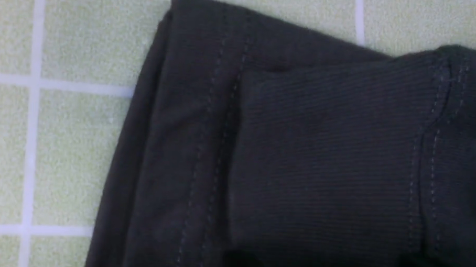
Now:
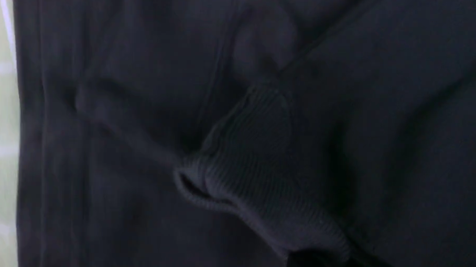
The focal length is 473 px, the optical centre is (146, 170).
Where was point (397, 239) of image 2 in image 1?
out of view
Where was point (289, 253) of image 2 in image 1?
on the gripper
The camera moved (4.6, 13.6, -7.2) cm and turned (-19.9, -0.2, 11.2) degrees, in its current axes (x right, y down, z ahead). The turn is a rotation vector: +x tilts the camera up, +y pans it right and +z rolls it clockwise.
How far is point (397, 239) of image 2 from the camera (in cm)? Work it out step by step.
In image 1: out of view, so can't triangulate
Depth ~ 23.2 cm
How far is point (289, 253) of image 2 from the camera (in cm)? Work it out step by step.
In image 1: it moves with the camera, so can't triangulate
Depth ~ 12.1 cm
